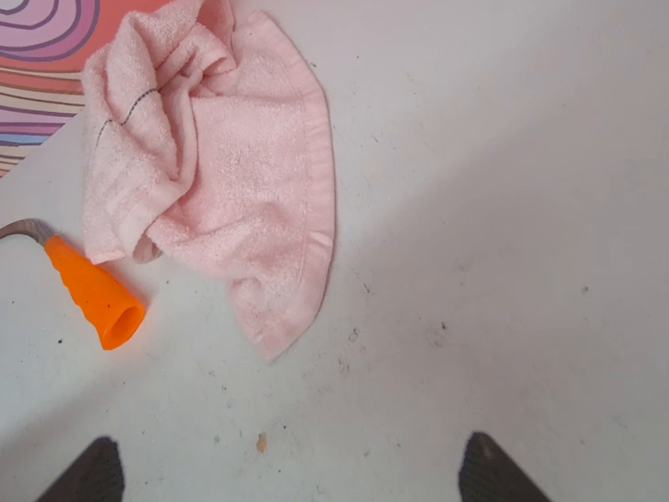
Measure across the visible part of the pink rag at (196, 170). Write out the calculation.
Real span ≈ 16.4 cm
Endpoints: (86, 170), (333, 172)
Span in pixels = √((333 - 86)² + (172 - 170)²) = 247 px
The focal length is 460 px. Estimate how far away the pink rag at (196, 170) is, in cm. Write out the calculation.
Depth = focal length × real span / span in pixels = 460 × 16.4 / 247 = 30.5 cm
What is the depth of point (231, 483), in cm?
21.4
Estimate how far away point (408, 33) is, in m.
0.30
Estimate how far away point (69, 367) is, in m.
0.31
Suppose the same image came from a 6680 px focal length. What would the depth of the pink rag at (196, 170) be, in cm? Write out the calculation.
Depth = focal length × real span / span in pixels = 6680 × 16.4 / 247 = 443.5 cm
